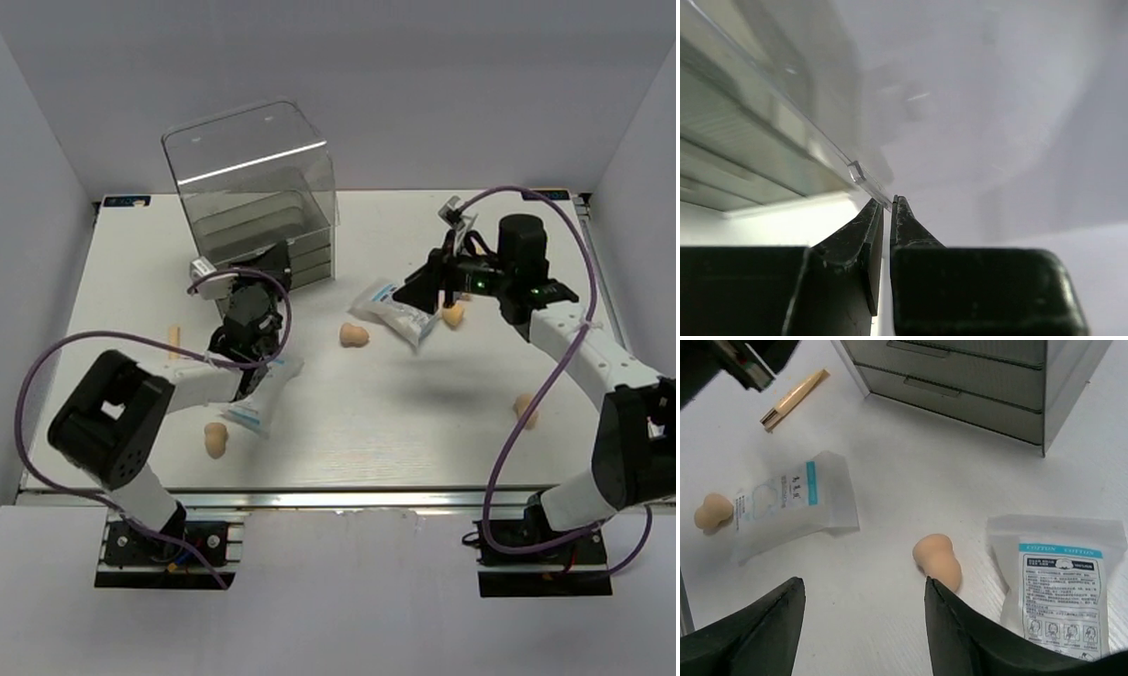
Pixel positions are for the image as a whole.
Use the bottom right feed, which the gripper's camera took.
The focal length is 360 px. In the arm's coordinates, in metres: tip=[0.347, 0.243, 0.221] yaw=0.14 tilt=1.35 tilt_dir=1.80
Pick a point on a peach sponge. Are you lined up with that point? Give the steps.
Peach sponge: pixel (938, 562)
Where the gripper would land, going straight down: (952, 656)
Gap right in the picture ≈ -0.002 m
Gap up in the picture ≈ 0.079 m
Picture right, in the arm's axes = (cos(yaw), sin(yaw)) = (cos(0.14), sin(0.14)) = (0.990, 0.140)
Picture up, in the arm's axes = (-sin(yaw), cos(yaw)) = (-0.140, 0.990)
Move = gap right · picture right + gap up · picture up = -0.002 · (0.990, 0.140) + 0.079 · (-0.140, 0.990) = (-0.013, 0.078) m
New position = tip + move = (0.347, 0.243) + (-0.013, 0.078) = (0.334, 0.321) m
Length of the move = √((-0.013)² + 0.078²) = 0.079 m
Lined up (within 0.02 m)? 0.079 ≥ 0.02, so no
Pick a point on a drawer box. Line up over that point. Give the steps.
Drawer box: pixel (981, 367)
Where the gripper would land, going straight down: (952, 656)
Gap right in the picture ≈ 0.061 m
Gap up in the picture ≈ 0.223 m
Picture right, in the arm's axes = (cos(yaw), sin(yaw)) = (cos(0.14), sin(0.14)) = (0.990, 0.140)
Picture up, in the arm's axes = (-sin(yaw), cos(yaw)) = (-0.140, 0.990)
Move = gap right · picture right + gap up · picture up = 0.061 · (0.990, 0.140) + 0.223 · (-0.140, 0.990) = (0.029, 0.229) m
New position = tip + move = (0.347, 0.243) + (0.029, 0.229) = (0.376, 0.472) m
Length of the move = √(0.029² + 0.229²) = 0.231 m
Lined up before moving (within 0.02 m)? 0.231 ≥ 0.02, so no
